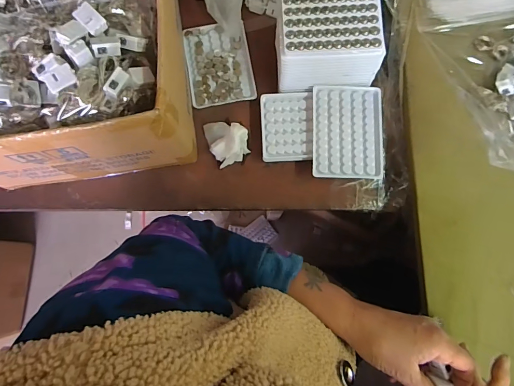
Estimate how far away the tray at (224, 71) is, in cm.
50.5
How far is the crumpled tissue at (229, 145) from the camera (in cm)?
46.9
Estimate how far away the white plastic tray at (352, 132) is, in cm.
46.7
